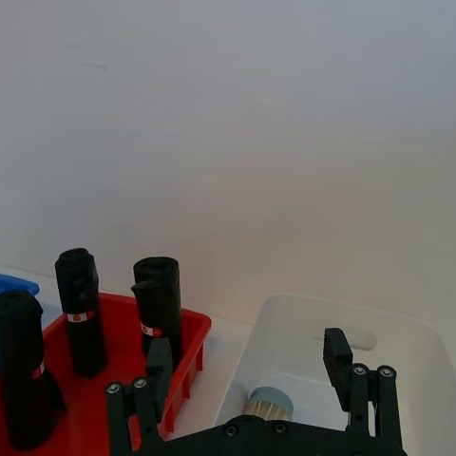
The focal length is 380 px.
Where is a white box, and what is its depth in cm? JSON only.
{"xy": [281, 356], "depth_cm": 46.7}
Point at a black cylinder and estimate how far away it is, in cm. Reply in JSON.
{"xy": [74, 266], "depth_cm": 39.6}
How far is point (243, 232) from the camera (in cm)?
52.0
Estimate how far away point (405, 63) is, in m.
0.391
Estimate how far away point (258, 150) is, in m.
0.471
